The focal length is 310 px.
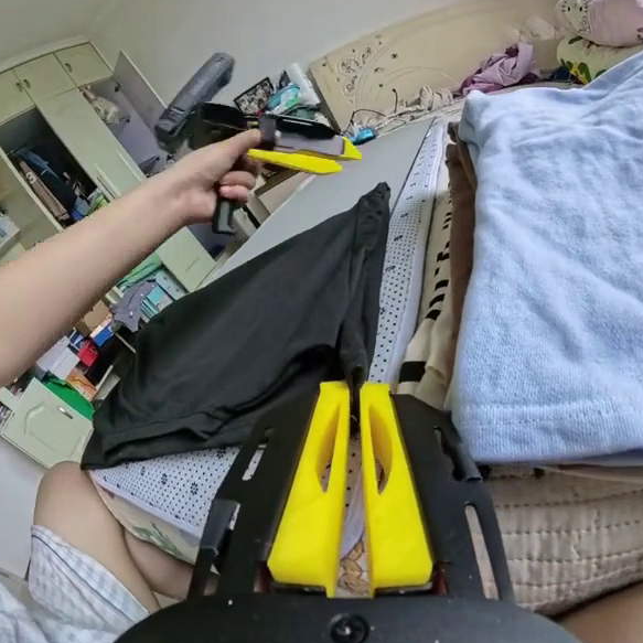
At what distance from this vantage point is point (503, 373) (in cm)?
12.0

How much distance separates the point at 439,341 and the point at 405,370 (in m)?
0.03

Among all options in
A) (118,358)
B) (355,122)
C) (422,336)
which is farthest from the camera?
(118,358)

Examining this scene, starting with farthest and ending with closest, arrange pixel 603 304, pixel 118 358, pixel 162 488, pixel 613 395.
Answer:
pixel 118 358, pixel 162 488, pixel 603 304, pixel 613 395

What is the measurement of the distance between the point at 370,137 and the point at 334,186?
4.096 ft

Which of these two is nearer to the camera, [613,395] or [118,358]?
[613,395]

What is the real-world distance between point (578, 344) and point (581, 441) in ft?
0.16

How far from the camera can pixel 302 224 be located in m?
0.73

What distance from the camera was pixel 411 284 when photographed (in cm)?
31.3

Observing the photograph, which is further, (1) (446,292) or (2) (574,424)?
(1) (446,292)

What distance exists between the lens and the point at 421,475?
2.79 inches

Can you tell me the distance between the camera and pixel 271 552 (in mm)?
54

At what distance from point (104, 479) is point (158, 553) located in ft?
0.81

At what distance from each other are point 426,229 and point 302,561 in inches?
15.92

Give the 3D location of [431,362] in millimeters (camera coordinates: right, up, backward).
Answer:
(71, -25, -190)

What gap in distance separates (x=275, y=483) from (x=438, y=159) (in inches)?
30.03

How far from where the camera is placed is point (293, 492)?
0.227 feet

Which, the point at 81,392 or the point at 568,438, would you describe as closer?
the point at 568,438

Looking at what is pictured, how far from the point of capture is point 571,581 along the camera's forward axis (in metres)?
0.09

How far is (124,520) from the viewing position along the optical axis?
16.63 inches

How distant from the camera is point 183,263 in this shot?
118.85 inches

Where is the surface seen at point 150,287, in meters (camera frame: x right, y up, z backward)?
(-1.211, 0.285, -2.068)

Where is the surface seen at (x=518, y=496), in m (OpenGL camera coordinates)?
(0.107, -0.090, -0.127)
